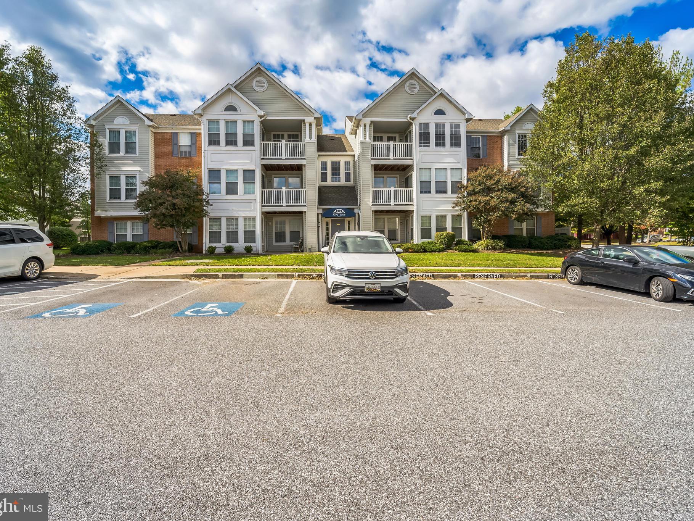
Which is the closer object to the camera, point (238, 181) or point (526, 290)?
point (526, 290)

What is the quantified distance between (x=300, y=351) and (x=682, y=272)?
1041cm

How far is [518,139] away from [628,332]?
2447 centimetres

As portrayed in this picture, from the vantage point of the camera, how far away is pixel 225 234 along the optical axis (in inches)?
954

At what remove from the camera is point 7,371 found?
171 inches

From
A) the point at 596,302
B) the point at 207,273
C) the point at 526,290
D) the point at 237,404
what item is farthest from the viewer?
the point at 207,273

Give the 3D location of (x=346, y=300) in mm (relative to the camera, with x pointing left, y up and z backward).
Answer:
(13, -1076, -9128)

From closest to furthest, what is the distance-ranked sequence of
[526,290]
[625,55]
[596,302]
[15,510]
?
[15,510] → [596,302] → [526,290] → [625,55]

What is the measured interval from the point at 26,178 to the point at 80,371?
947 inches

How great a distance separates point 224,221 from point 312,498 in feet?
78.5

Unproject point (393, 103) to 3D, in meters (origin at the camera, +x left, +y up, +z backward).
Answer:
(-3.46, 11.61, -24.98)

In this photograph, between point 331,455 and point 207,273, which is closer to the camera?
point 331,455

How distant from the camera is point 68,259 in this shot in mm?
19246

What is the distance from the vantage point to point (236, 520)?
2.02 meters

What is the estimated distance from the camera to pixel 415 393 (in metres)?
3.73

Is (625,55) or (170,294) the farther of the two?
(625,55)

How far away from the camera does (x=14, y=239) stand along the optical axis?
37.7 ft

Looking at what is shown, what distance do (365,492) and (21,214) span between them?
1233 inches

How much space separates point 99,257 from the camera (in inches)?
797

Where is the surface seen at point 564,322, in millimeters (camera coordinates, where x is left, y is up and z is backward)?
(-4505, -1274, -6906)

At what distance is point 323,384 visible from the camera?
12.9 ft

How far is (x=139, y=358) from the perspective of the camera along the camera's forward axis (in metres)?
4.84

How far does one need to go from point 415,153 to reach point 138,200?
18.5 metres
